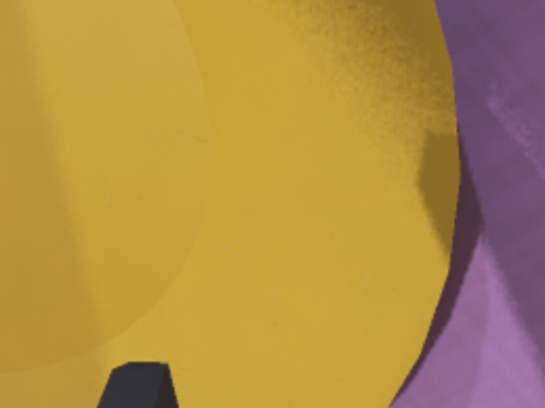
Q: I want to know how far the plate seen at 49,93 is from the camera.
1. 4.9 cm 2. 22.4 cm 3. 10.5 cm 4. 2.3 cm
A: 2
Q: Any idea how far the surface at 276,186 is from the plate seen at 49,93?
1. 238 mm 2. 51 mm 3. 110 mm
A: 2
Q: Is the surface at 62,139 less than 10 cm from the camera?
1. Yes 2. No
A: 2
